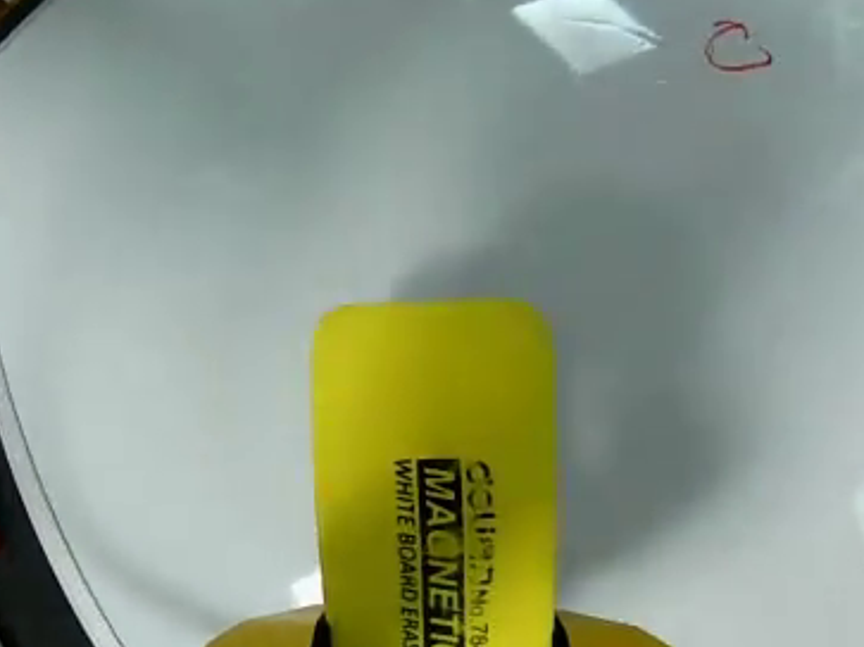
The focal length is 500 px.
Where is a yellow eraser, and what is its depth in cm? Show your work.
Location: (432, 393)
Endpoints: (320, 543), (555, 538)
Apparent span = sqrt((555 - 320)^2 + (543 - 538)^2) = 235 px
Real span: about 4.3 cm
Depth = focal length * real span / apparent span = 500 * 4.3 / 235 = 9.1 cm
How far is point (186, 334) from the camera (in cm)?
15.7
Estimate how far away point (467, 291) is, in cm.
14.9
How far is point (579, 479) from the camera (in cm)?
14.4
